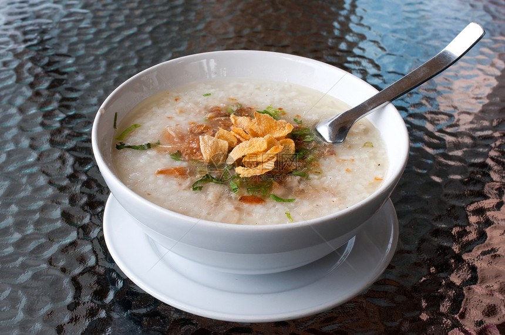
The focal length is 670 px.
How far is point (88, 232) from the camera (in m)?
0.36
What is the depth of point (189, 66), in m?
0.45
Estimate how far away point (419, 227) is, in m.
0.37
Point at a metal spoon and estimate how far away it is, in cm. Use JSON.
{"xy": [401, 85], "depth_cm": 38.9}
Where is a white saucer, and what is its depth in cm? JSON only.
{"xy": [251, 288], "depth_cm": 32.3}
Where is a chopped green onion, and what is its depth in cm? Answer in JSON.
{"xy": [204, 180], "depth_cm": 35.6}
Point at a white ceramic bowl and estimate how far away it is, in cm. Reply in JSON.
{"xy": [230, 236], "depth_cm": 29.2}
